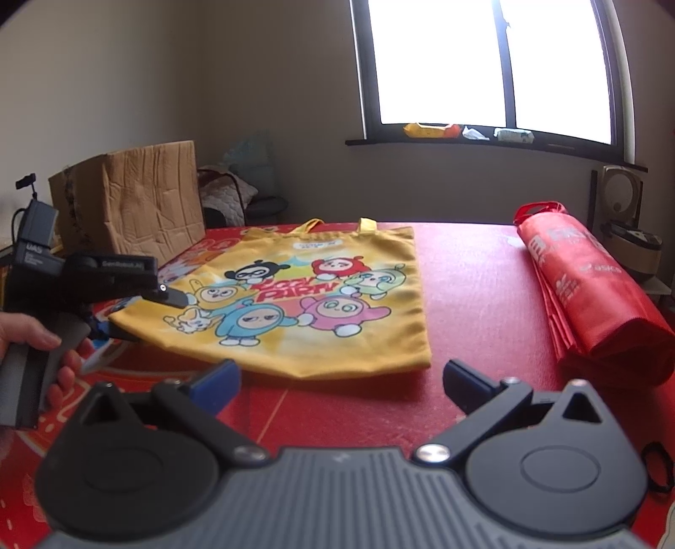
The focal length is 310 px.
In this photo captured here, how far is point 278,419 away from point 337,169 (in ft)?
4.43

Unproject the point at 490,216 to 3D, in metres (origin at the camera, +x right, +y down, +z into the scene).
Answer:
(0.705, -0.335, 1.320)

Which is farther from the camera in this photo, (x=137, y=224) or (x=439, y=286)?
(x=137, y=224)

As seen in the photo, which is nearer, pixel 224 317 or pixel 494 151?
pixel 224 317

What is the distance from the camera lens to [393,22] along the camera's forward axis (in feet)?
3.67

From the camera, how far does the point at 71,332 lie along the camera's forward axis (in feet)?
0.74

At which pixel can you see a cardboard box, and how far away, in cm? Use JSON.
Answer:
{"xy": [130, 199], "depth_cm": 46.9}

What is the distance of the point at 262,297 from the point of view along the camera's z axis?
15.78 inches

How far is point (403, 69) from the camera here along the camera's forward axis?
1232 millimetres

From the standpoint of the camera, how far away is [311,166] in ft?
4.64

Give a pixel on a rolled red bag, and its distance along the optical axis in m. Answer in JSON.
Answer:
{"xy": [591, 300], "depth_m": 0.203}

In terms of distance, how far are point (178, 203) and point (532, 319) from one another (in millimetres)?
693

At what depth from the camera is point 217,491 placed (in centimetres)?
4.3

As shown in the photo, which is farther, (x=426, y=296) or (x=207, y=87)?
(x=207, y=87)

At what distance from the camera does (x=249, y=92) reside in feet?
4.30

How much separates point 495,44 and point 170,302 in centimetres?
171.8

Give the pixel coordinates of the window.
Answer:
(484, 63)

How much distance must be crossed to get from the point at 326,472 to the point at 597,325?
0.24 m

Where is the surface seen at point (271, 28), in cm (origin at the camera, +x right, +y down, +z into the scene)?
(-34.1, -131.1, 114.5)

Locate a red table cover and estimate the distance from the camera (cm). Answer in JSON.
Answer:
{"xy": [477, 296], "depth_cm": 35.3}

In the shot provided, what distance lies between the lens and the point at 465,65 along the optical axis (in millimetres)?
1148
